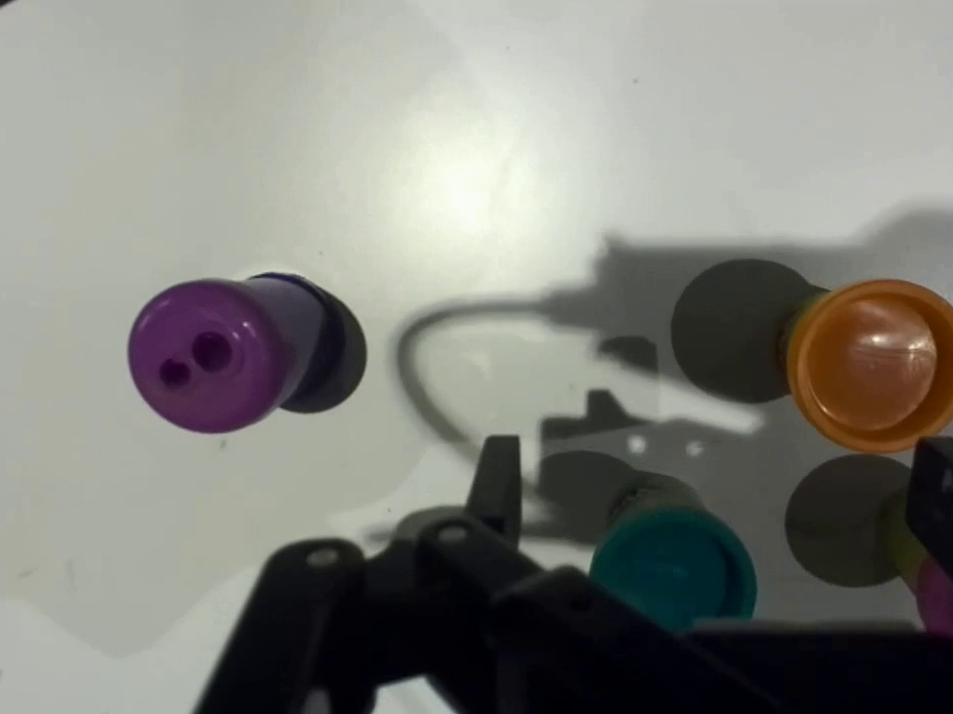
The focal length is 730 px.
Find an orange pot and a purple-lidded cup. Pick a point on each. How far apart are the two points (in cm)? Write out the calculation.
Orange pot: at (880, 355), depth ~ 20.9 cm
Purple-lidded cup: at (226, 338), depth ~ 20.7 cm
Difference in the image plane ~ 18.6 cm
Depth difference = 20.9 - 20.7 = 0.2 cm
Straight-line distance = sqrt(difference in the image plane**2 + depth difference**2) = sqrt(18.6**2 + 0.2**2) = 18.6 cm
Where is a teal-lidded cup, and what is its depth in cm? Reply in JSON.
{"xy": [672, 563], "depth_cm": 22.3}
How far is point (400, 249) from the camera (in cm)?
25.7
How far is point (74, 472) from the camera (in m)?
0.27
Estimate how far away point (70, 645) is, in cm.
28.2
